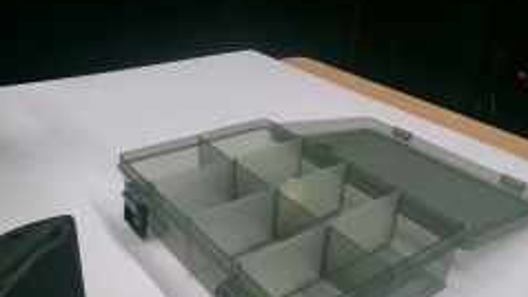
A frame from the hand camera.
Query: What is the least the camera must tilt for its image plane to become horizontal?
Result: 65°
